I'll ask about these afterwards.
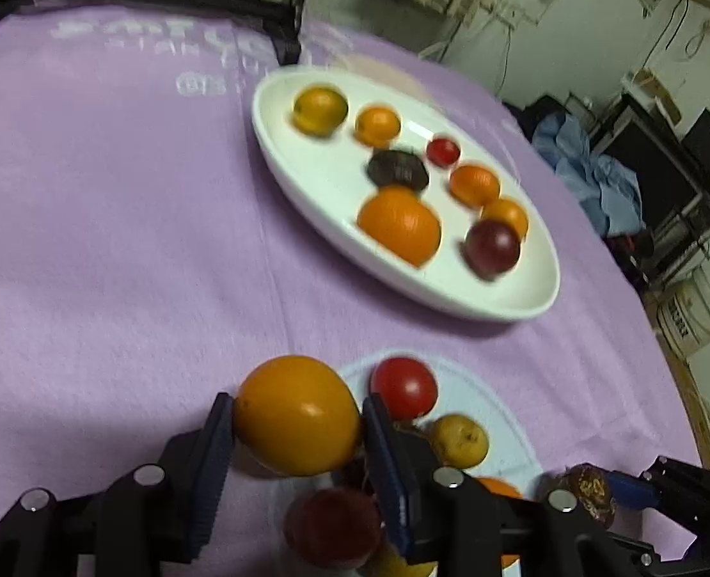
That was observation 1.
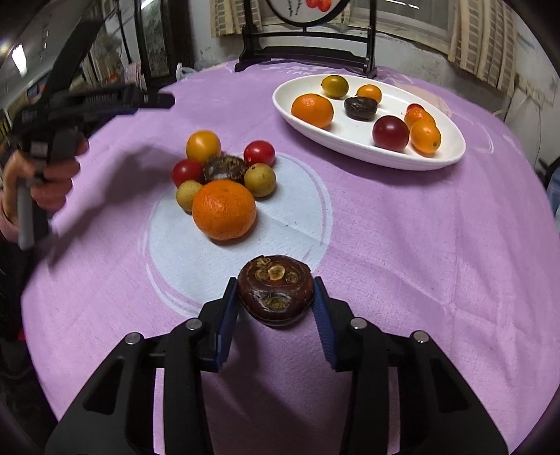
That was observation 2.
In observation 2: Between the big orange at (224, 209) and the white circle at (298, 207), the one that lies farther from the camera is the white circle.
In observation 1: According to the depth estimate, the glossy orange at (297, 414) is 4 inches from the camera.
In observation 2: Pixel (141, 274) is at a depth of 5 inches.
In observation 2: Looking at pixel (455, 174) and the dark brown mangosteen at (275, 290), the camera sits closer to the dark brown mangosteen at (275, 290).
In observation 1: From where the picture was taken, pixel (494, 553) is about 2 inches away.
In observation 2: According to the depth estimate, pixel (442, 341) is 4 inches from the camera.
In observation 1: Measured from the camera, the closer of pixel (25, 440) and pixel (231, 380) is pixel (25, 440).
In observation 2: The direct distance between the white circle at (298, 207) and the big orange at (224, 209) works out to 2 inches.
